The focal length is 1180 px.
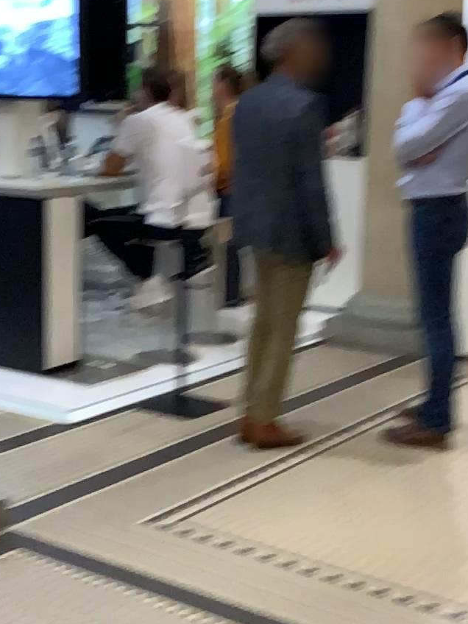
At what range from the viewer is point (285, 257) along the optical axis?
4.80 meters

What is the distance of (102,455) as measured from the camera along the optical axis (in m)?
4.80

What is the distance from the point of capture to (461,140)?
16.4 ft

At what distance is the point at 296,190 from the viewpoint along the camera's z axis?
477cm

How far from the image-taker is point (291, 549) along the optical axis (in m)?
3.97

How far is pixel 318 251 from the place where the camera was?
484 cm

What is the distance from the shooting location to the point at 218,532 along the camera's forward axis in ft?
13.4

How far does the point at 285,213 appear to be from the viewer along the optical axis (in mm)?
4756
